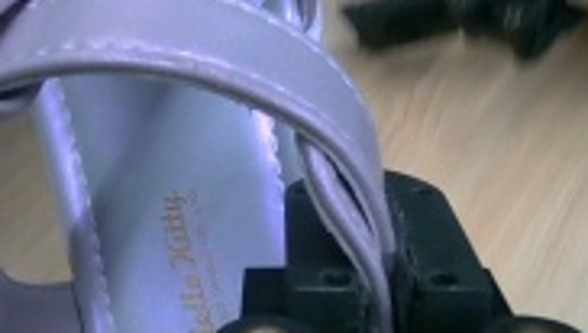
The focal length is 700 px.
Find the depth of the held sandal at x=134, y=127. [centimeters] No need to be exact. Return JSON. Answer: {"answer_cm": 13}
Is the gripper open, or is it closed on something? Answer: It appears to be closed on the edge of a strappy sandal.
how far away is the surface at x=415, y=92 from the camera in this shot
[centimeters] No need to be exact. Return JSON. Answer: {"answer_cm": 27}
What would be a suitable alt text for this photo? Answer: A close-up of a shiny, pale lilac-silver sandal at a black gripper, above a light wood-grain surface.
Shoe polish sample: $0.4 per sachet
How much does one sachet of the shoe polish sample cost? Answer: $0.4
How do the surface at x=586, y=59 and the surface at x=247, y=250 compare, which is closer to the camera? Return JSON. Answer: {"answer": "surface at x=247, y=250"}
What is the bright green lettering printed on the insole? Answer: The lettering is gold or orange, not green.
